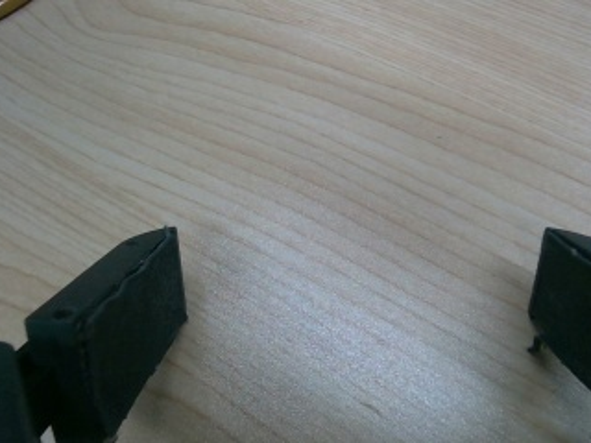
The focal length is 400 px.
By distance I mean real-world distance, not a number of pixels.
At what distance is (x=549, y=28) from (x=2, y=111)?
0.637 feet

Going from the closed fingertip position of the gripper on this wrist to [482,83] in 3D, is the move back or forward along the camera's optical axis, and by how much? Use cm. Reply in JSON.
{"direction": "forward", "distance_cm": 2.1}

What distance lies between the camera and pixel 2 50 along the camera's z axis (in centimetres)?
15.1

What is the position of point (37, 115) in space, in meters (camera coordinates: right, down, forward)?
(-0.084, -0.035, 0.136)

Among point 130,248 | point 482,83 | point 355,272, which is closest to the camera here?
point 130,248

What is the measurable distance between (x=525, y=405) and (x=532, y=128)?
8.3cm

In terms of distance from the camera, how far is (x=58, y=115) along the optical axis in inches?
5.34

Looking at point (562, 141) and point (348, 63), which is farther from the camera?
point (348, 63)

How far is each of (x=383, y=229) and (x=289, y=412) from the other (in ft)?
0.171

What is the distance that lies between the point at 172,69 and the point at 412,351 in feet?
0.395

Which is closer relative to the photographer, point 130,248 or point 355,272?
point 130,248

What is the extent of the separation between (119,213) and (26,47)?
8.4 cm

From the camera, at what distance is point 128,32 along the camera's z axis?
0.501 ft

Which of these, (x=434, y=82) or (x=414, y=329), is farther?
(x=434, y=82)

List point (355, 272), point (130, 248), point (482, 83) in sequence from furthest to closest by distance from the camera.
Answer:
point (482, 83), point (355, 272), point (130, 248)

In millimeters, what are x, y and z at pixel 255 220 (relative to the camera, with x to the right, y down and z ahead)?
(-11, 0, 114)

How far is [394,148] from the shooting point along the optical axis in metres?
0.122

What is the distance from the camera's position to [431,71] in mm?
136

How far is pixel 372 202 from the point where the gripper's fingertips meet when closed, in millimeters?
15

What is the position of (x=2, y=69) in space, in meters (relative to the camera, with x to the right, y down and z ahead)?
(-0.102, -0.053, 0.147)

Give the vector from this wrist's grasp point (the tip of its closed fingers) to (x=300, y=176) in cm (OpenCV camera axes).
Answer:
(-1.5, -2.2, 0.8)

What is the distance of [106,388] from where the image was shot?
0.211 feet

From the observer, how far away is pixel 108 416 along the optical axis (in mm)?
65

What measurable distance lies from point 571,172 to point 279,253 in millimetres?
90

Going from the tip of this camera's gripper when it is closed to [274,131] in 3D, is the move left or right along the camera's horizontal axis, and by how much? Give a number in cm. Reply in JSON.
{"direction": "left", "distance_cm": 2.3}

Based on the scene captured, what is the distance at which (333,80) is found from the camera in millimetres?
136

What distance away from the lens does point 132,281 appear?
7.1 cm
